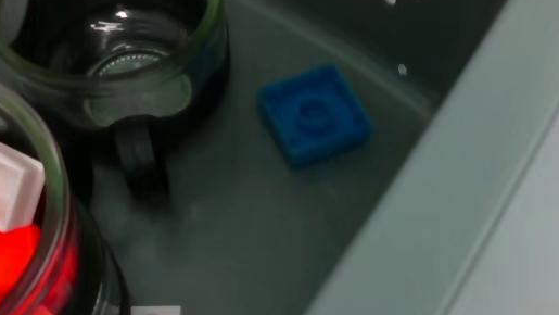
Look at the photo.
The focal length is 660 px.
> Width across the blue square block, please. Answer in millimeters. No need to be exact. Tell me briefly.
The blue square block: about 33 mm.
> Give the depth of the blue square block relative to the camera. Answer in millimeters. No need to be exact. Tell me briefly.
242 mm or so.
